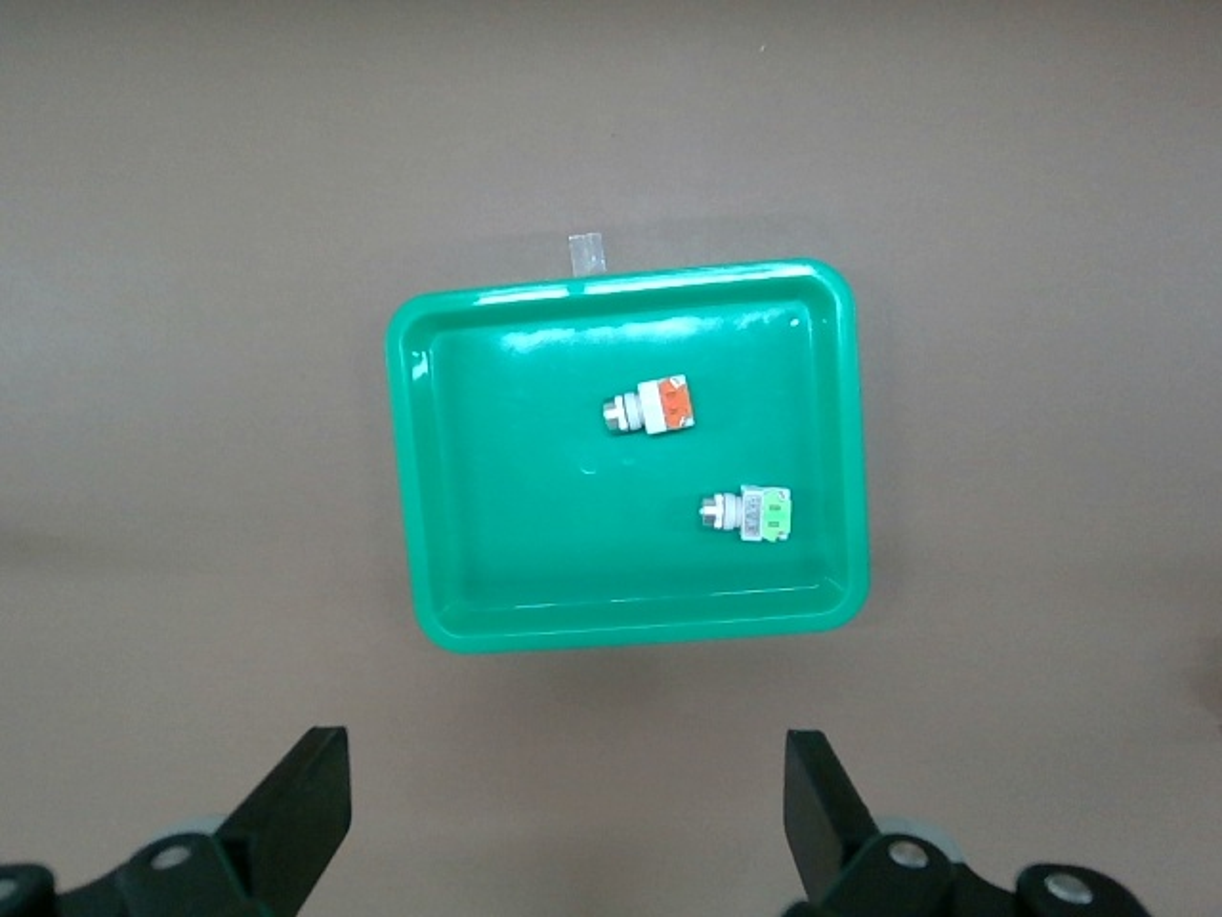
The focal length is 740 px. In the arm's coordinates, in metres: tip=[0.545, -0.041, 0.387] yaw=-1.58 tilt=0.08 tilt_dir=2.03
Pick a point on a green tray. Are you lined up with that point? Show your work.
Green tray: pixel (558, 533)
Spot straight below the gripper: (640, 482)
Offset right in the image ≈ -0.064 m
Offset up in the image ≈ -0.039 m
Image right, in the arm's axes = (cos(yaw), sin(yaw)) = (cos(-1.58), sin(-1.58)) = (-0.009, -1.000)
Image up, in the arm's axes = (-sin(yaw), cos(yaw)) = (1.000, -0.009)
Move = offset right * image right + offset up * image up = -0.064 * (-0.009, -1.000) + (-0.039) * (1.000, -0.009) = (-0.038, 0.064) m
Goal = tip + move = (0.545, -0.041) + (-0.038, 0.064) = (0.507, 0.023) m
Distance to move = sqrt((-0.038)^2 + 0.064^2) = 0.074 m
Lined up (within 0.02 m)? 0.074 >= 0.02, so no
